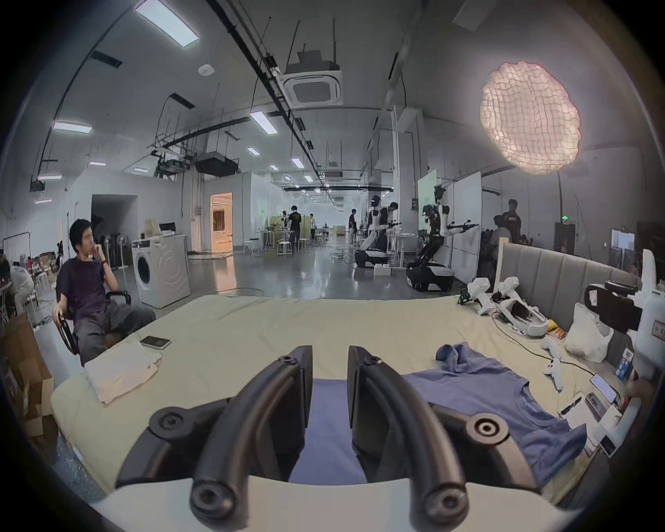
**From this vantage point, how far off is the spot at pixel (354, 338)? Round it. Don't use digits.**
sixty-eight centimetres

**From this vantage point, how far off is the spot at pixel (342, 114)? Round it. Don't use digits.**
five hundred twenty-seven centimetres

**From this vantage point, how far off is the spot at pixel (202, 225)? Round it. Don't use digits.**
six hundred forty centimetres

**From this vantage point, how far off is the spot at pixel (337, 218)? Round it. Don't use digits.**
seven hundred eleven centimetres

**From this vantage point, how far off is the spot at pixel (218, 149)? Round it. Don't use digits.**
five hundred forty-three centimetres

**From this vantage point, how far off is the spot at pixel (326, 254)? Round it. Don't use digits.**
five hundred eighty centimetres

